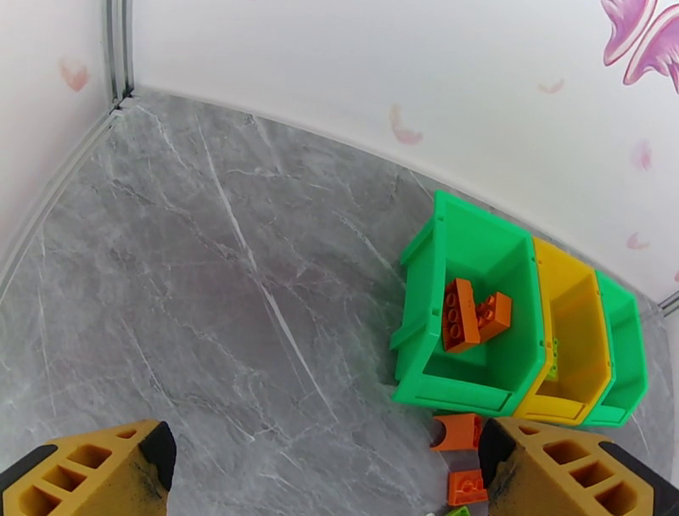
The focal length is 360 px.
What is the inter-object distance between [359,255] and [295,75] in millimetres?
235

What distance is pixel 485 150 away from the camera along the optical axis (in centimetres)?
41.3

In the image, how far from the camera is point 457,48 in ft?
1.02

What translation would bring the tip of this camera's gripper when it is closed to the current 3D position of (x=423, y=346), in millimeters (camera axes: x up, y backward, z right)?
(-7, -151, 64)

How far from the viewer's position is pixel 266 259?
31.9 cm

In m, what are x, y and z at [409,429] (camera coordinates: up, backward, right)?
(-0.137, -0.277, 0.069)

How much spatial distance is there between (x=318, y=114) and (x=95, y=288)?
0.33 meters

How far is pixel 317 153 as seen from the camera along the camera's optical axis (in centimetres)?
40.2

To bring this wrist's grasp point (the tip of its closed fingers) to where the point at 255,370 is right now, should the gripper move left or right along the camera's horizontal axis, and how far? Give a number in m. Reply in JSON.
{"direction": "left", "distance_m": 0.061}

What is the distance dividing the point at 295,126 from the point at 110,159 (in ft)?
0.75

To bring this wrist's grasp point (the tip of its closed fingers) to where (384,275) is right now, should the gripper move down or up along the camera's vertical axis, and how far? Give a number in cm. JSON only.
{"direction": "up", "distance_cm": 4.2}

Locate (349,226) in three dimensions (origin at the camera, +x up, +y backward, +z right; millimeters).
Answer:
(44, -362, 21)

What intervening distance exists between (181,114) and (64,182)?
0.549ft

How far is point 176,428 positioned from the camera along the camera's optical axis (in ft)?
0.75

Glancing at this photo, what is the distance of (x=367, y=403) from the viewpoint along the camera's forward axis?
0.916 ft

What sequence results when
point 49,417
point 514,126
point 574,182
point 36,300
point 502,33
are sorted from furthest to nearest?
point 574,182 > point 514,126 > point 502,33 > point 36,300 > point 49,417

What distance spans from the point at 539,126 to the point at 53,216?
56.8cm

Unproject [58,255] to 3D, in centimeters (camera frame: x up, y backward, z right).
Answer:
(1.2, -25.8, -25.6)

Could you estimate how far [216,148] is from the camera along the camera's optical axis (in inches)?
14.43

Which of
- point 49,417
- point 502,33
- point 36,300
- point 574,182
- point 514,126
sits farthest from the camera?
point 574,182

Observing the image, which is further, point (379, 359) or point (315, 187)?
point (315, 187)

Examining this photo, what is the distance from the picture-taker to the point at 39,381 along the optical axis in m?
0.20

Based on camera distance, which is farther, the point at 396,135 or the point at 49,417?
the point at 396,135

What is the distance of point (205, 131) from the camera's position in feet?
1.23

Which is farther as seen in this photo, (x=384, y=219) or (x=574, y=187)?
(x=574, y=187)

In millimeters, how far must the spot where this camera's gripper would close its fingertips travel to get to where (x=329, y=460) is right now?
188

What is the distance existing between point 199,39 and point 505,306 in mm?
463
